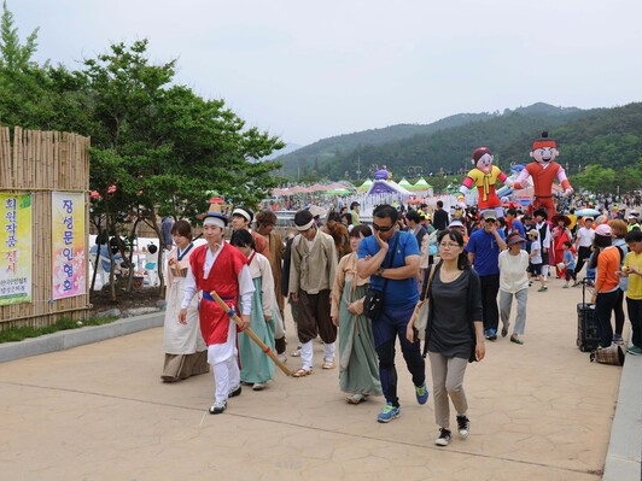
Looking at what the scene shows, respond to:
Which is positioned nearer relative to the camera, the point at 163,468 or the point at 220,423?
the point at 163,468

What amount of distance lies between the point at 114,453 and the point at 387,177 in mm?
29007

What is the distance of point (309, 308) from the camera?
6.91 m

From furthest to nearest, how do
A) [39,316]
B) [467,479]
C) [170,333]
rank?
1. [39,316]
2. [170,333]
3. [467,479]

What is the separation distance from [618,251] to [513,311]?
3454 millimetres

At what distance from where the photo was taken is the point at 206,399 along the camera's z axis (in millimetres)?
5934

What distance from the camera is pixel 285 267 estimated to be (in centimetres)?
719

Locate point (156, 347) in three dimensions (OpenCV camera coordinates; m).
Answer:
(-2.10, 1.37, 8.26)

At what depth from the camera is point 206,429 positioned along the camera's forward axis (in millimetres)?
5080

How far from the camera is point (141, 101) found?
33.4 ft

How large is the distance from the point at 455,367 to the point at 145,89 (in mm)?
7731

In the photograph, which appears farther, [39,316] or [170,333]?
[39,316]

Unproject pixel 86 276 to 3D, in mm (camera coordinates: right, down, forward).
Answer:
(-3292, 508, 9097)

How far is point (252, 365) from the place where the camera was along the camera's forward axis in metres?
6.30

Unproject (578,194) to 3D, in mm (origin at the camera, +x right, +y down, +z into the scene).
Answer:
(26950, -4795, 67040)

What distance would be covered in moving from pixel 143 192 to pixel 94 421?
214 inches

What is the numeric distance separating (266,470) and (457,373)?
146cm

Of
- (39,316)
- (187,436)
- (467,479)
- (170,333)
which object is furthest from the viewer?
(39,316)

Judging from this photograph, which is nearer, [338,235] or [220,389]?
[220,389]

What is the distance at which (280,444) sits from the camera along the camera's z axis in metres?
4.75

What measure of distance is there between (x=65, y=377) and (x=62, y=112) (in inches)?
196

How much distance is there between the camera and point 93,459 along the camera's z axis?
4489 mm

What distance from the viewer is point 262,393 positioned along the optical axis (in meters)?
6.14
